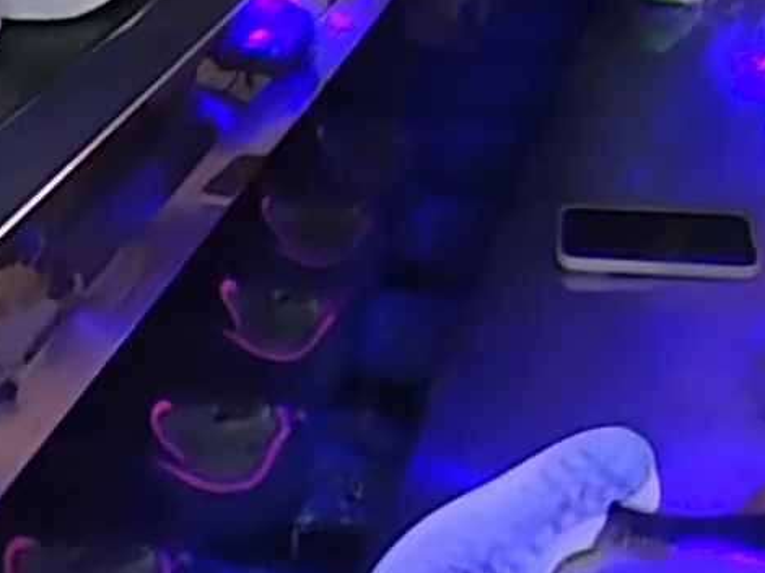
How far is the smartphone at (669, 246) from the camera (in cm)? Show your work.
Edges: (555, 238), (757, 247)
Actual size across the line of sight ≈ 16.0 cm
Size in the image = √((757 - 555)² + (247 - 238)²) = 202 px
Focal length ≈ 1120 px
Depth = focal length × actual size / size in the image = 1120 × 16.0 / 202 = 88.7 cm
